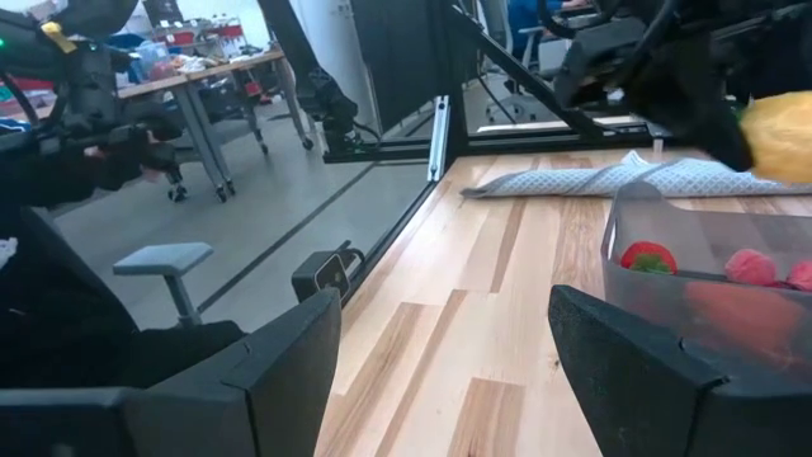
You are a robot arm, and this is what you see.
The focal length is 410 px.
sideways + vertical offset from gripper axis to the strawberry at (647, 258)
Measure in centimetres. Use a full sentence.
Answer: To line the gripper up with the strawberry at (647, 258) in its own frame, it should move 18 centimetres right and 8 centimetres down.
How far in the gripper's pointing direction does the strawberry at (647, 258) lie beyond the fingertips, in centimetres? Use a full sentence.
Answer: Depth-wise, along the approach, the strawberry at (647, 258) lies in front of the fingers by 20 centimetres.
